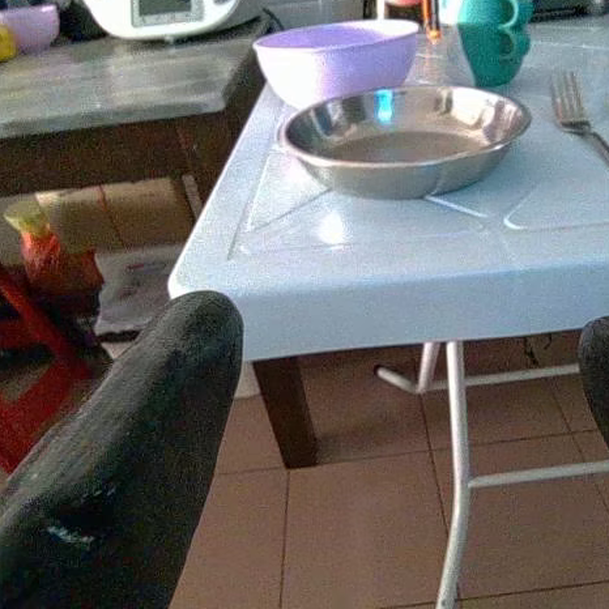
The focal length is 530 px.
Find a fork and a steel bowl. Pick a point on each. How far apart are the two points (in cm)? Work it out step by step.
Fork: at (570, 111), depth ≈ 39.5 cm
Steel bowl: at (409, 141), depth ≈ 37.6 cm
Gap in the image plane ≈ 12.5 cm
Depth gap = 39.5 - 37.6 = 1.9 cm
Distance = √(gap in the image plane² + depth gap²) = √(12.5² + 1.9²) = 12.6 cm
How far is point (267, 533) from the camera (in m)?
0.906
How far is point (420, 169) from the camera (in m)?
0.281
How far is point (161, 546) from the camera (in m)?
0.068
